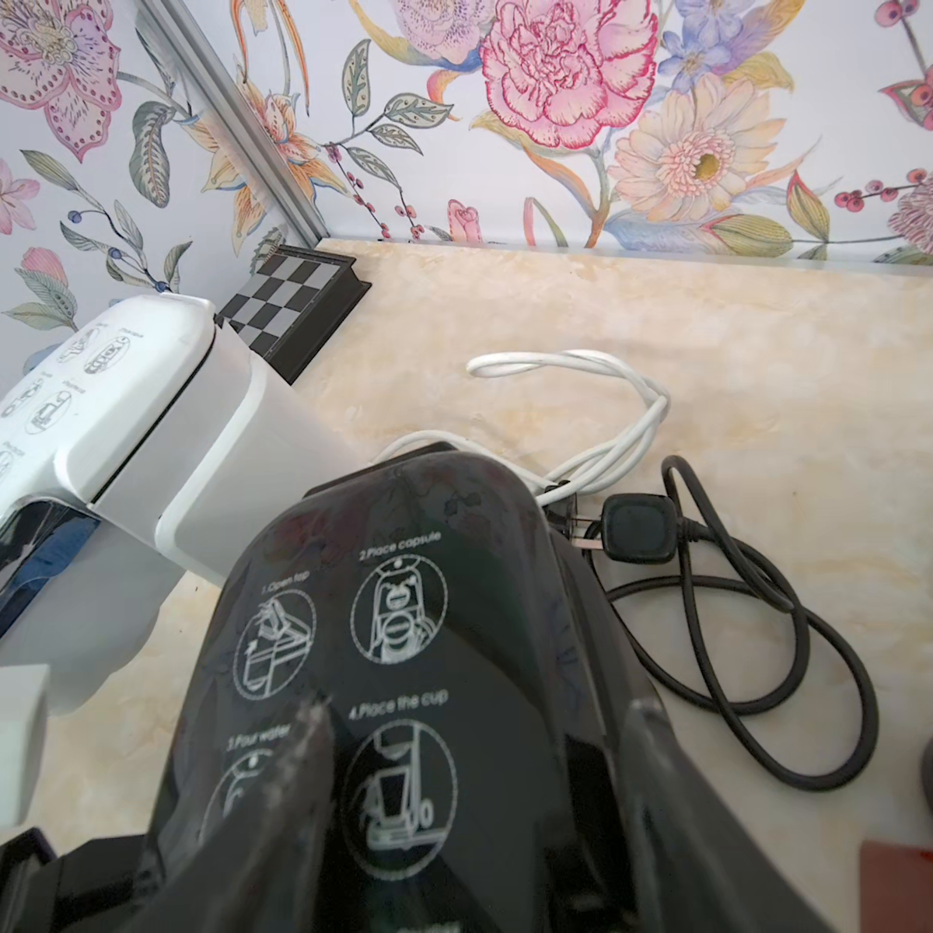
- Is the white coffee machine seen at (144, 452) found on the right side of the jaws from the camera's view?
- no
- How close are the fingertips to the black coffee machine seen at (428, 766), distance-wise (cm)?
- about 1.3 centimeters
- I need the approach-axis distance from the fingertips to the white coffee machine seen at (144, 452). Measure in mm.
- about 133 millimeters
